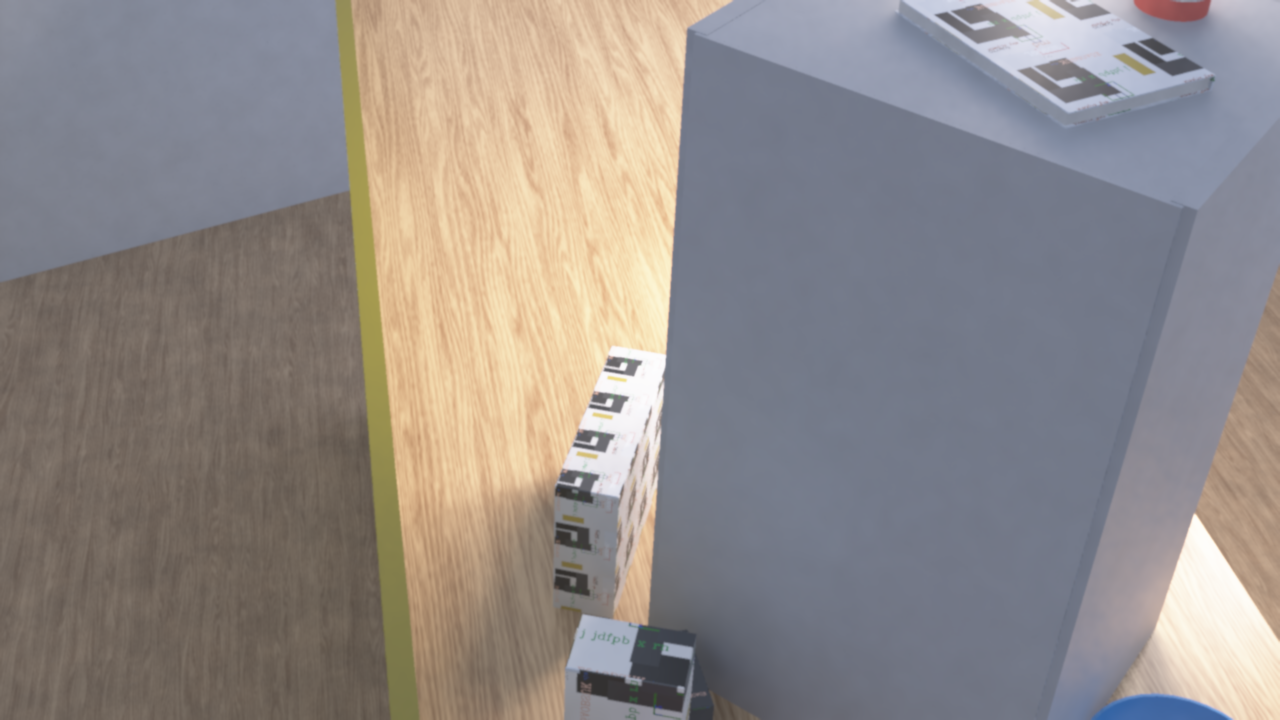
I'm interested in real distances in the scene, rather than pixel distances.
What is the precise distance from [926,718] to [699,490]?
0.255 m

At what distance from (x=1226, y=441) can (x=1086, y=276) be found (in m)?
2.292

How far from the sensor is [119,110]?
3.300m

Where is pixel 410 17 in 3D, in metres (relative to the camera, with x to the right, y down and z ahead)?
(-0.352, -0.526, 2.488)

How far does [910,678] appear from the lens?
4.192 feet

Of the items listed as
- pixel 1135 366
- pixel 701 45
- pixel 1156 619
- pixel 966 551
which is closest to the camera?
pixel 1135 366

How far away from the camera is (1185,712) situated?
141.2 centimetres

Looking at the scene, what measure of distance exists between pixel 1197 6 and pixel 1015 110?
0.210 meters

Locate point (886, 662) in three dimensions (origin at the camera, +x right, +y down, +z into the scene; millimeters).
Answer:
(196, 240, 1286)

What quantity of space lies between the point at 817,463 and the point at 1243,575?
6.146 feet

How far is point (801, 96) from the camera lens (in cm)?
106.9

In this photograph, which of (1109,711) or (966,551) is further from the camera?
(1109,711)

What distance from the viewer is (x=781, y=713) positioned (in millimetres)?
1398

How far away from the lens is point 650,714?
1.249 m

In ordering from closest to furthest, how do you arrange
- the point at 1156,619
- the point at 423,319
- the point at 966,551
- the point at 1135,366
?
the point at 1135,366
the point at 966,551
the point at 1156,619
the point at 423,319

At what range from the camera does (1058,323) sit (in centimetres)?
103.4

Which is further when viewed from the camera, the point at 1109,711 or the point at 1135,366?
the point at 1109,711

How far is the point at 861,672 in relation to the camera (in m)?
1.309

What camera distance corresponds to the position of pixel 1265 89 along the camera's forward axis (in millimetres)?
1069

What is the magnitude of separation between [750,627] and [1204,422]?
404 mm

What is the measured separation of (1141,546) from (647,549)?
50.1 cm

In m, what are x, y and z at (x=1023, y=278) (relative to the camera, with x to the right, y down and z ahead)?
(0.244, -0.052, 1.033)
